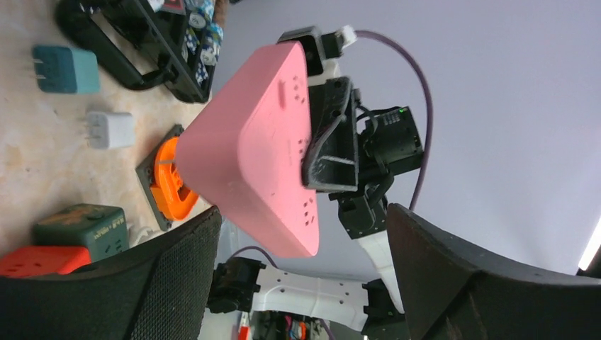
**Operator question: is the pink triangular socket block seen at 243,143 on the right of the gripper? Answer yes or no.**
no

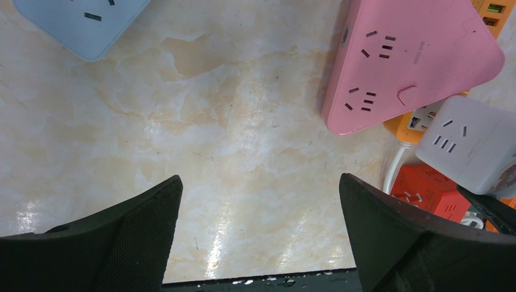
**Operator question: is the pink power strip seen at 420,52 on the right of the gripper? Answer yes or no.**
yes

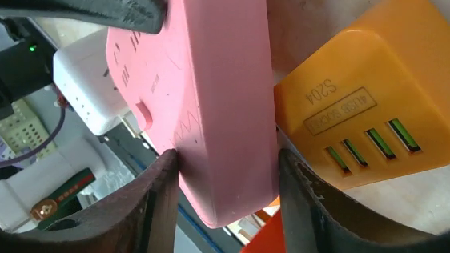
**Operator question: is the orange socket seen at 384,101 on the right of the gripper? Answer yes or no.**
yes

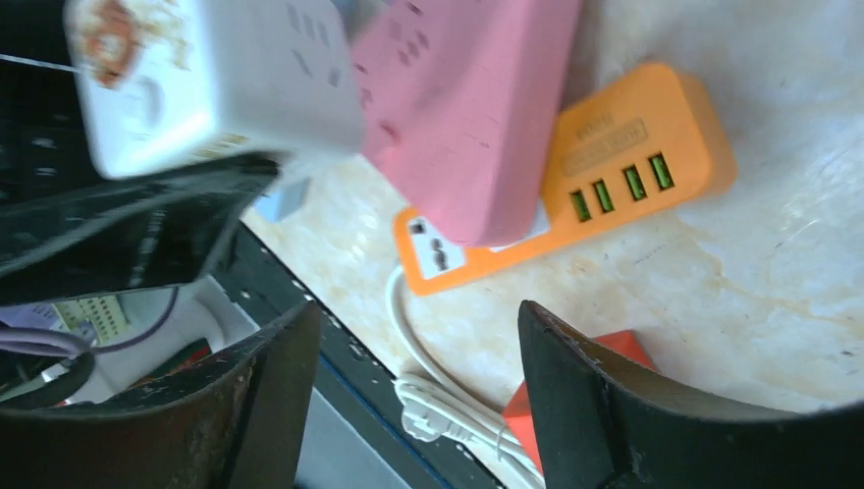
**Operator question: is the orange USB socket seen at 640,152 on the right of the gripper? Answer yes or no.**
yes

